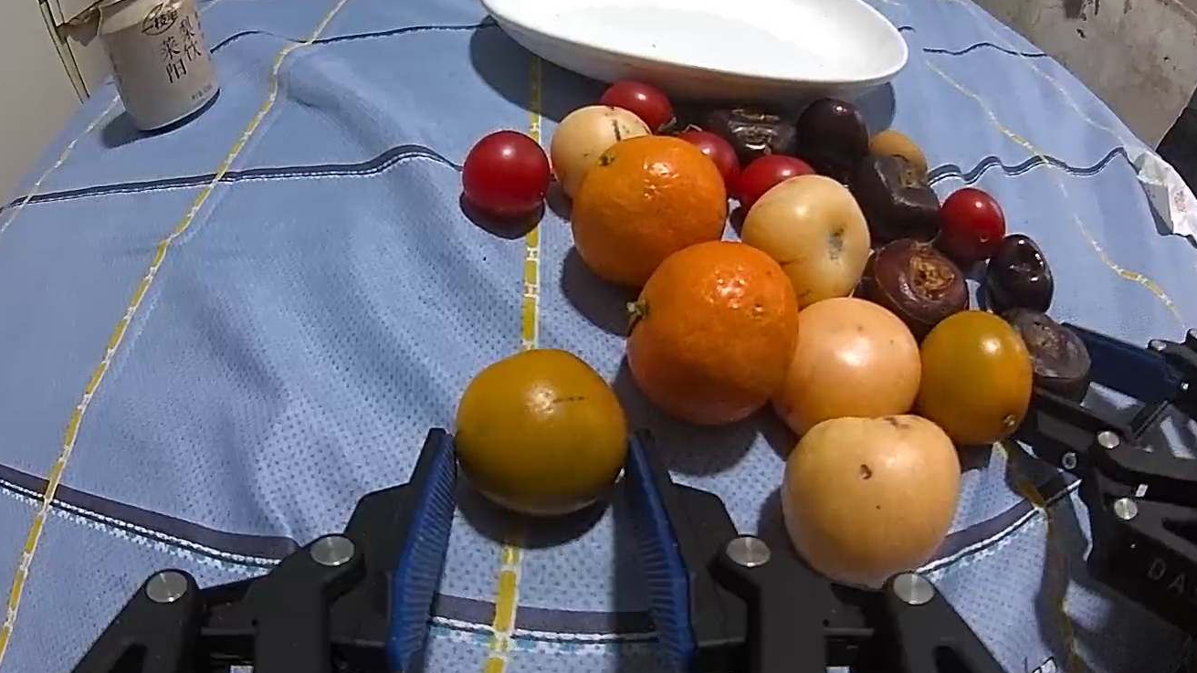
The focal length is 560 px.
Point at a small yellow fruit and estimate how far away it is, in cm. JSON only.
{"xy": [538, 421], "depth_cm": 10.9}
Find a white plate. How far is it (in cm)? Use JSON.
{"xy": [685, 16], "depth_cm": 31.9}
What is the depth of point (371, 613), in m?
0.067
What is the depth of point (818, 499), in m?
0.098
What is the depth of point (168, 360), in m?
0.160
